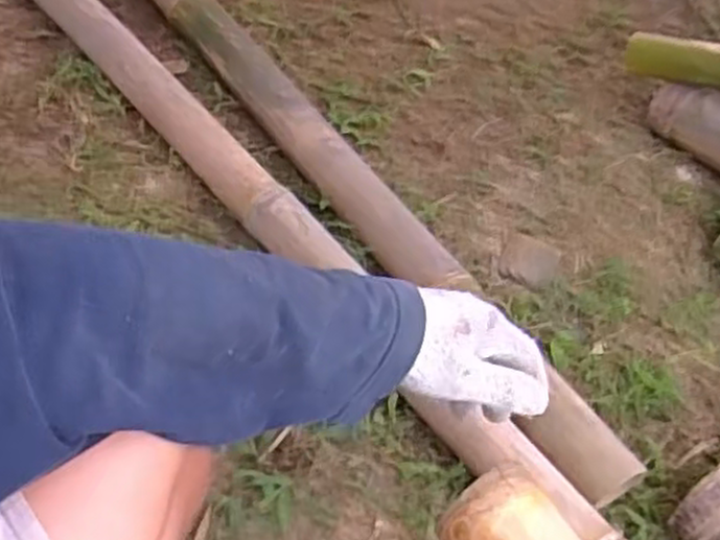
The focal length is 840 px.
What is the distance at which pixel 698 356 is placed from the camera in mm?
938

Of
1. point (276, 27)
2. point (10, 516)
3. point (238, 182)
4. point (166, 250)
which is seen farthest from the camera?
point (276, 27)

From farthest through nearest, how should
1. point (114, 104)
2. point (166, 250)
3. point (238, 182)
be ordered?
point (114, 104) > point (238, 182) > point (166, 250)

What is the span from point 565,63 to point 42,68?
770 mm

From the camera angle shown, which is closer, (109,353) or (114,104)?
(109,353)

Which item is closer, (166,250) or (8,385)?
(8,385)

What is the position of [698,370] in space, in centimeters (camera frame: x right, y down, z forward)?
(37.1, 11.1, 92.7)

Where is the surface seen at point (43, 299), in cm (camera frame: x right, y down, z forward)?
(-14.3, 1.3, 37.1)

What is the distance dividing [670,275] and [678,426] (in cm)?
21.9

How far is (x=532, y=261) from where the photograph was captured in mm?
1015

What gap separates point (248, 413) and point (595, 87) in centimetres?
93.7

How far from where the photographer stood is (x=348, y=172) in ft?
3.276

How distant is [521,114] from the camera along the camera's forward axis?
1.195 meters

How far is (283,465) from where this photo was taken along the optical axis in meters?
0.826

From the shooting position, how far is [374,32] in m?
1.303

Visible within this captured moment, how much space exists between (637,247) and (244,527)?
59.2 cm

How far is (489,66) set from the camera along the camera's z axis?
126.8cm

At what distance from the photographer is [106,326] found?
391 mm

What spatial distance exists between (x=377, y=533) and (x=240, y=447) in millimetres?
163

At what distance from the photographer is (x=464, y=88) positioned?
122.8 cm

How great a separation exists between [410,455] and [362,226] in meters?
0.291

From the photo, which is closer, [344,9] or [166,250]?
[166,250]

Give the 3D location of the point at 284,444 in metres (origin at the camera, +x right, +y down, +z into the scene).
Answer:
(-0.076, 0.176, 0.828)
